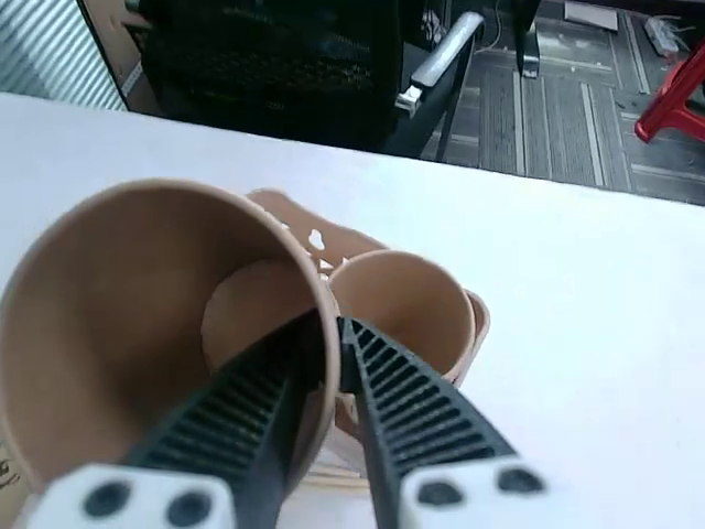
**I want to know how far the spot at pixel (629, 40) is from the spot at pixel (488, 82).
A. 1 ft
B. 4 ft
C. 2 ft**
C

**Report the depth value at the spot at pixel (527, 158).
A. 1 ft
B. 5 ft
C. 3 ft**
B

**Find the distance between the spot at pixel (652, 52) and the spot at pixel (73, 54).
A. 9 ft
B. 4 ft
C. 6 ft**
C

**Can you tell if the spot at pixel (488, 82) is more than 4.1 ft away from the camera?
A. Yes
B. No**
A

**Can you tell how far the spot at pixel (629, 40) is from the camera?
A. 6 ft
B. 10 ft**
A

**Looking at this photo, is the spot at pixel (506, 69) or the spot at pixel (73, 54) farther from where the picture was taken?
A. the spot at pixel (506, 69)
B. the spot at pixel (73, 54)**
A

